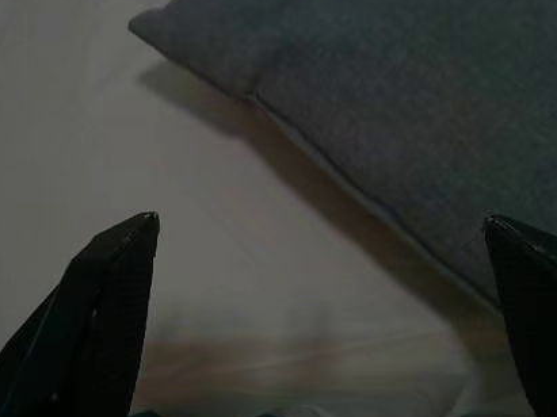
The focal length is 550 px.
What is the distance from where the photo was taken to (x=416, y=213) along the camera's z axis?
241 mm

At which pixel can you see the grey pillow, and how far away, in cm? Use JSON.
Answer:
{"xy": [492, 71], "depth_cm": 23.3}

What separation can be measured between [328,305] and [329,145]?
0.093 meters

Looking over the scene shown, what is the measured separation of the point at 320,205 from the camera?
332 millimetres

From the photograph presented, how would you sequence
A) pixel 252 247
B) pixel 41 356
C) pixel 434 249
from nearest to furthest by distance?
pixel 41 356, pixel 434 249, pixel 252 247

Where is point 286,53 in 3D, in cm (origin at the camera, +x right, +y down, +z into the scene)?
(0.4, -7.8, 26.7)

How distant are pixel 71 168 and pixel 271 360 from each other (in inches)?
7.22

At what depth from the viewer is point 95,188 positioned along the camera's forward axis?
0.354m

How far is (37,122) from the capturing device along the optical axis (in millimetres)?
384

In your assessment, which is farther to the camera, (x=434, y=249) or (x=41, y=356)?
(x=434, y=249)

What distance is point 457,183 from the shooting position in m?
0.228

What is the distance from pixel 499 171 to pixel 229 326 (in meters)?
0.167

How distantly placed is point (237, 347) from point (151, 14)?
7.69 inches

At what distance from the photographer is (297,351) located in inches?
11.79

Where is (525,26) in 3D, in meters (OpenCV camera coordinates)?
(0.111, -0.082, 0.239)

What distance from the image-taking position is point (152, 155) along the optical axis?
0.362m

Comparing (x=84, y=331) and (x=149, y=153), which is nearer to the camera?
(x=84, y=331)

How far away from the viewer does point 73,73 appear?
403 millimetres
